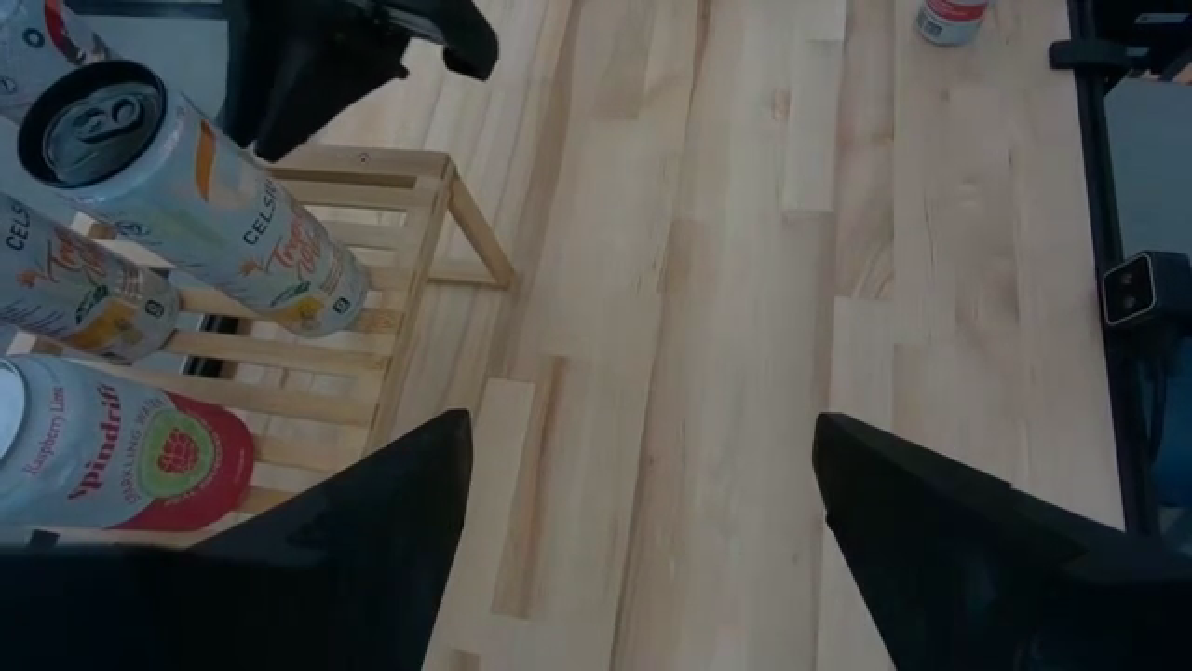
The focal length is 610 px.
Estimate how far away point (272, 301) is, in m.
0.286
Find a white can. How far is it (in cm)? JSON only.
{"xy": [125, 457], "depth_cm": 24.7}
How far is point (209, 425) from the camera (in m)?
0.296
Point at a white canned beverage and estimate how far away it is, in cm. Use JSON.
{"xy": [84, 299], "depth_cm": 30.4}
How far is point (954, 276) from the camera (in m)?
0.489
